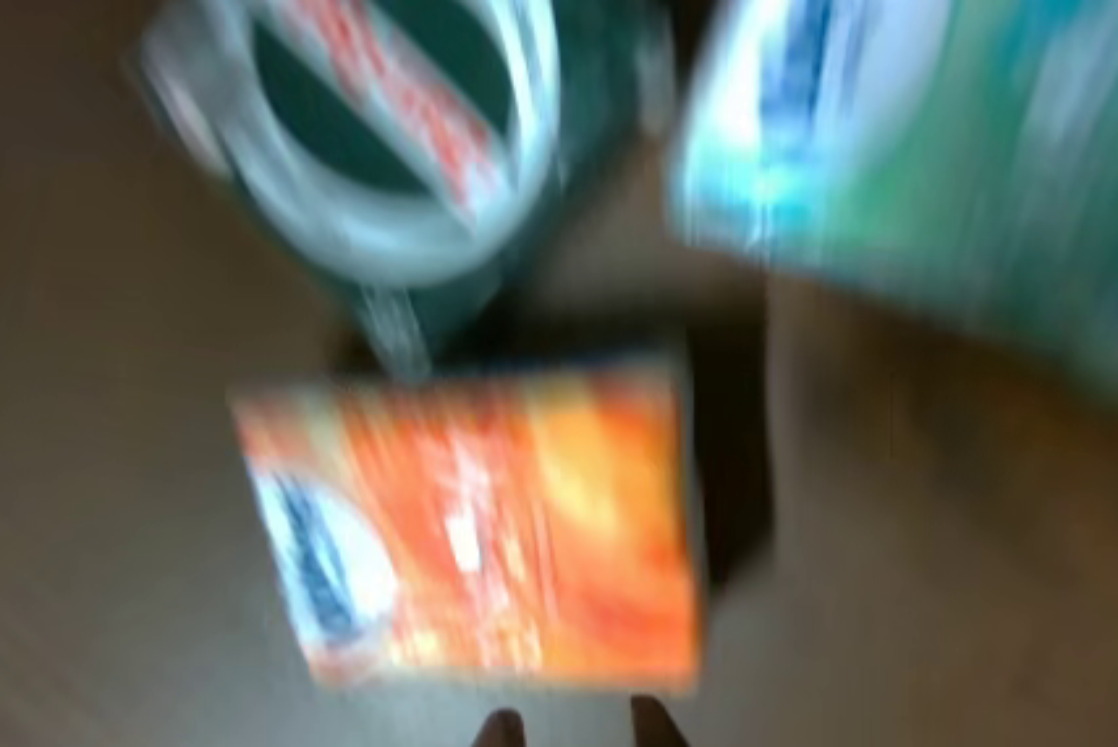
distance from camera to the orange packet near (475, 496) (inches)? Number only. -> 5.2
